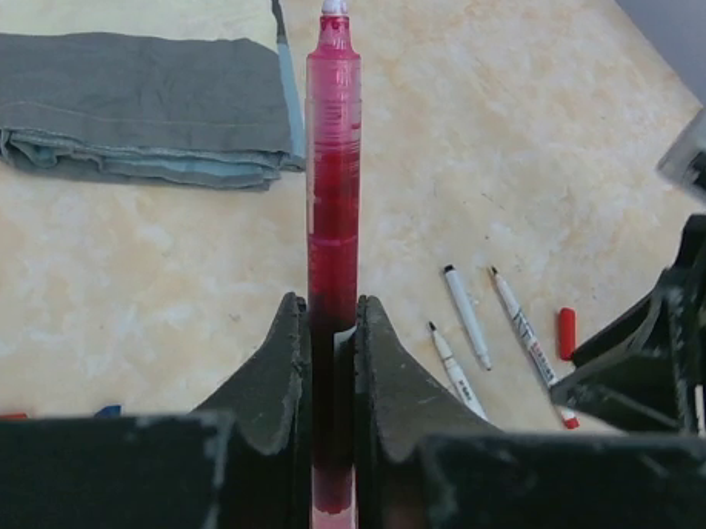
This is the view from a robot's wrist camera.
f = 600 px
**Question:** Please tell me the depth of the spot at column 603, row 303 as seen from the camera. Use inches.
**Answer:** 20.7

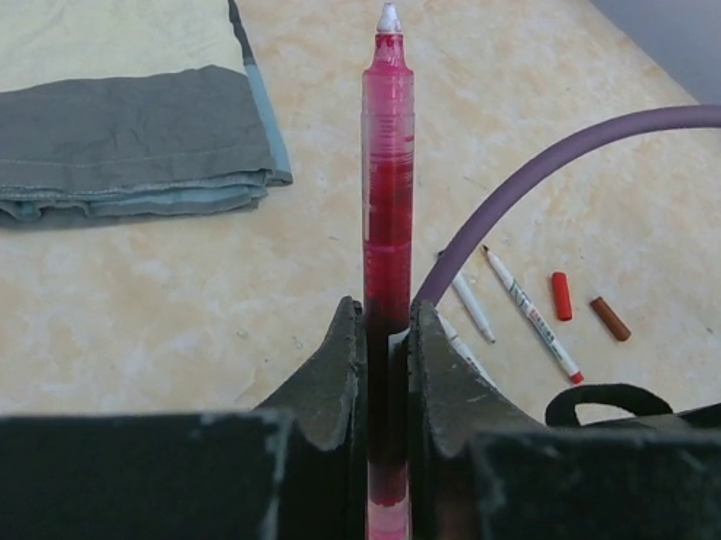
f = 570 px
**Question:** Please tell me the depth of the spot at column 359, row 253 as seen from the camera. Use inches.
**Answer:** 17.8

